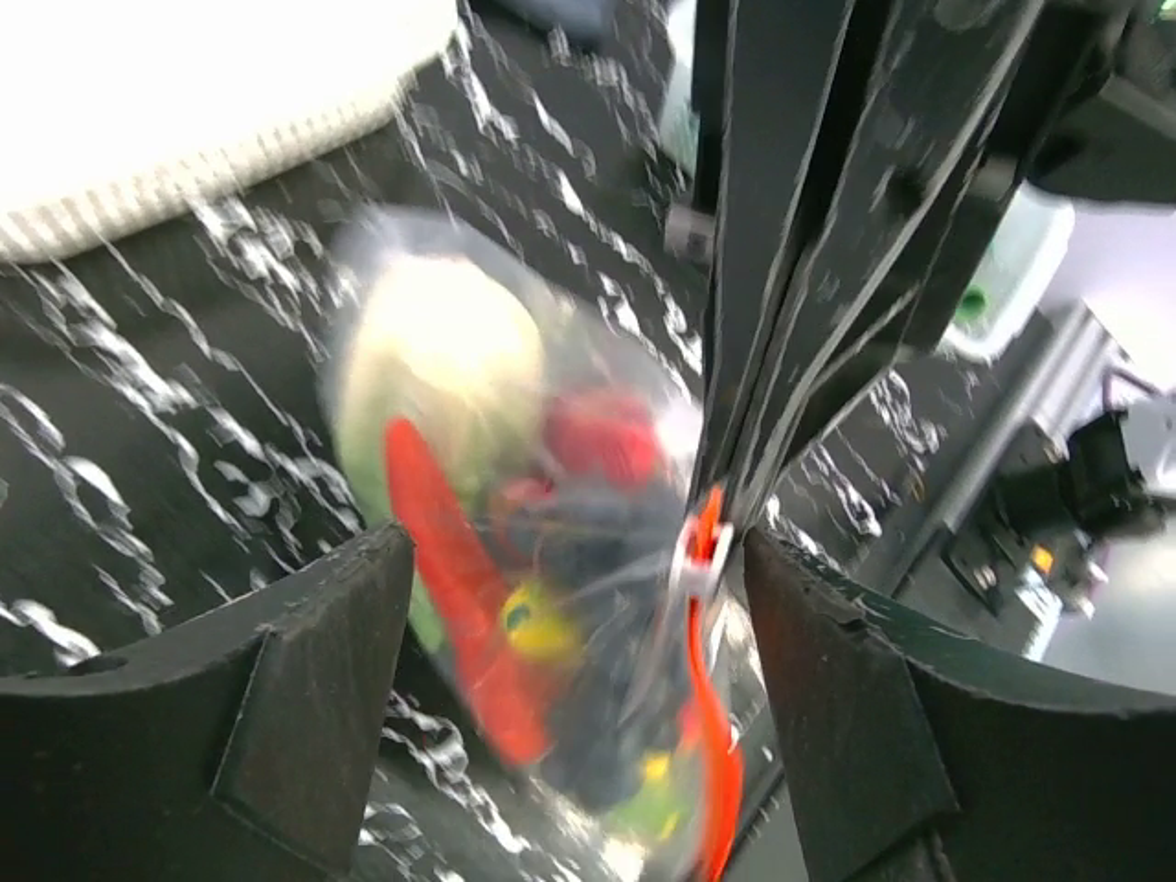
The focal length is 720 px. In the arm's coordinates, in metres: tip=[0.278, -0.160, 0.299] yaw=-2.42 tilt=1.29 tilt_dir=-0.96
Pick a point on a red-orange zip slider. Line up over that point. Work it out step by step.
Red-orange zip slider: pixel (704, 546)
Spot straight below the gripper: (396, 668)
Error right in the picture ≈ 0.023 m
Error up in the picture ≈ -0.001 m
Picture right, in the arm's axes = (cos(yaw), sin(yaw)) = (cos(-2.42), sin(-2.42)) = (-0.751, -0.661)
Picture up, in the arm's axes = (-sin(yaw), cos(yaw)) = (0.661, -0.751)
Move = error right · picture right + error up · picture up = 0.023 · (-0.751, -0.661) + (-0.001) · (0.661, -0.751) = (-0.018, -0.014) m
Target = tip + move = (0.278, -0.160) + (-0.018, -0.014) = (0.260, -0.174) m
Length of the move = √((-0.018)² + (-0.014)²) = 0.023 m
Lined up before moving (within 0.02 m)? 0.023 ≥ 0.02, so no
